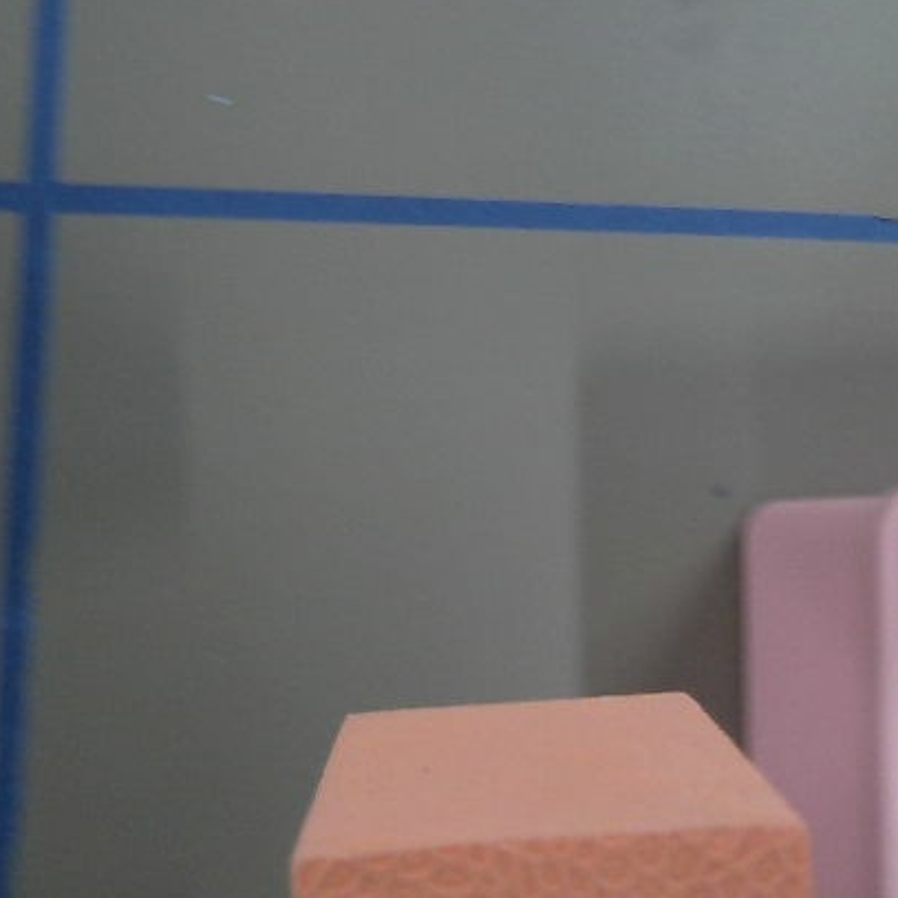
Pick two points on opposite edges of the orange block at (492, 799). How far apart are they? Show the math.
Physical size ≈ 6.2 cm
Edges: (316, 799), (782, 799)
Size in the image = 782 - 316 = 466 px
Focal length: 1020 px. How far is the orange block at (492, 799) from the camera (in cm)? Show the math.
Distance = focal length × physical size / size in the image = 1020 × 6.2 / 466 = 13.6 cm
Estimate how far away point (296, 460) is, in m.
0.338
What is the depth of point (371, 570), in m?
0.340
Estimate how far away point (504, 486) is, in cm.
34.7
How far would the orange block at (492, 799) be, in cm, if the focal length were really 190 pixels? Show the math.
Distance = focal length × physical size / size in the image = 190 × 6.2 / 466 = 2.5 cm
